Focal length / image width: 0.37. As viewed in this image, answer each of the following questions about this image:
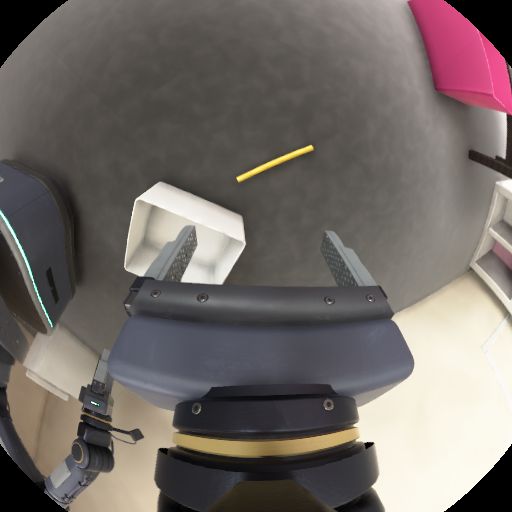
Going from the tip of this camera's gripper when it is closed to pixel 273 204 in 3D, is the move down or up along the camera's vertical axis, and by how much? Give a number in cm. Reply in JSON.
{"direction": "up", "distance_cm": 10.5}

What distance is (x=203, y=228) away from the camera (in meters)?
0.452

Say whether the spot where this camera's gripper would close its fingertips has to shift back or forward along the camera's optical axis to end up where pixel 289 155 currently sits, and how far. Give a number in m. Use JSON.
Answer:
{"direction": "forward", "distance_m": 0.201}

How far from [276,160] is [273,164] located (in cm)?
1.1

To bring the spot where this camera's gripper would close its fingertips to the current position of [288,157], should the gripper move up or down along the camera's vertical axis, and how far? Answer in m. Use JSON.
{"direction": "up", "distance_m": 0.193}

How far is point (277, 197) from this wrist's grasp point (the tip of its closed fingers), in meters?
0.296

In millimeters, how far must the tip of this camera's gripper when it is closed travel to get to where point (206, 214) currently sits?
225

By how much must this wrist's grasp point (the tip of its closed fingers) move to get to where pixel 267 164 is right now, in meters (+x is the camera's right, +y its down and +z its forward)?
(0.021, -0.177, 0.209)

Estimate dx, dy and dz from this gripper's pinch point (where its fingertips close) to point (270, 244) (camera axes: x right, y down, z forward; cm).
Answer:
(3.5, -1.4, 34.0)

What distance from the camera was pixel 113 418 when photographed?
633mm

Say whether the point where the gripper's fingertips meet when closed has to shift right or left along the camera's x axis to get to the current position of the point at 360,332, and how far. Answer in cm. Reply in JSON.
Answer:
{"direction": "right", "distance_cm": 3.4}

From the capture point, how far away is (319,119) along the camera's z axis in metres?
0.327

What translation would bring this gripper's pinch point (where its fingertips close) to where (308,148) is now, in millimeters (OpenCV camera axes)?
(109, -215, 193)

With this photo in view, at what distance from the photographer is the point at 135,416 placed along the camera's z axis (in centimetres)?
66.5

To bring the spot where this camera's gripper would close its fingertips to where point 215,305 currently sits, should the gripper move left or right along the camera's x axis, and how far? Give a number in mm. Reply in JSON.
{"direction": "left", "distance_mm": 19}

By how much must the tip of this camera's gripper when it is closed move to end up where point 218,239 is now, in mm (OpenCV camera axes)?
(-98, -25, 311)

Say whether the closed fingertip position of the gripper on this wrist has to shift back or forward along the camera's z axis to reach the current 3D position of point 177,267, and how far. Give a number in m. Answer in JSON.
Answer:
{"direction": "back", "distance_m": 0.044}

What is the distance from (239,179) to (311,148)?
0.172 metres

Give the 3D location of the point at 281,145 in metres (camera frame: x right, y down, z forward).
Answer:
(0.054, -0.236, 0.359)
